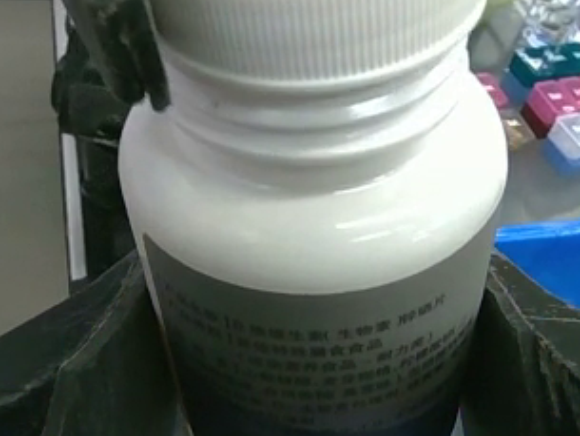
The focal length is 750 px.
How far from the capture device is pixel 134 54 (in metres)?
0.062

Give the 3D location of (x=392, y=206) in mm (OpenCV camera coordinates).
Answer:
(11, -1, 81)

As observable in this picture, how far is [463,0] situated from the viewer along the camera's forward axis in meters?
0.069

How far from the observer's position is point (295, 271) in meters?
0.081

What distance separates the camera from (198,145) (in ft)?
0.261

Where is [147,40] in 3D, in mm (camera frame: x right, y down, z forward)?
(-12, -15, 62)

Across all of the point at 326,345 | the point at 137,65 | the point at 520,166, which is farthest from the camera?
the point at 520,166

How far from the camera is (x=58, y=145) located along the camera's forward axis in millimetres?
585

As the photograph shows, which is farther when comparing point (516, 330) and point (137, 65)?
point (516, 330)

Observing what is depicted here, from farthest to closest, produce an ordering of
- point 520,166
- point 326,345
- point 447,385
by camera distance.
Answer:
point 520,166 > point 447,385 > point 326,345

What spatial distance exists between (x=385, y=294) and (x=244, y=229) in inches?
0.69

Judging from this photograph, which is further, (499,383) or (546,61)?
(546,61)

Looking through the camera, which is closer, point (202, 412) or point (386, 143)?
point (386, 143)

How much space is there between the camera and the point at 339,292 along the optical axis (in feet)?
0.270

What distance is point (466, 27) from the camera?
0.073m

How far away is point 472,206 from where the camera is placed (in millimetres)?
86

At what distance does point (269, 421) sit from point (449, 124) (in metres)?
0.047

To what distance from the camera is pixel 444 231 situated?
84 mm

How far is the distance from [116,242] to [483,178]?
1.522ft

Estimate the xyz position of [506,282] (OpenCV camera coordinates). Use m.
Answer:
(0.033, 0.010, 0.114)

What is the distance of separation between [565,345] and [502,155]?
0.080ft
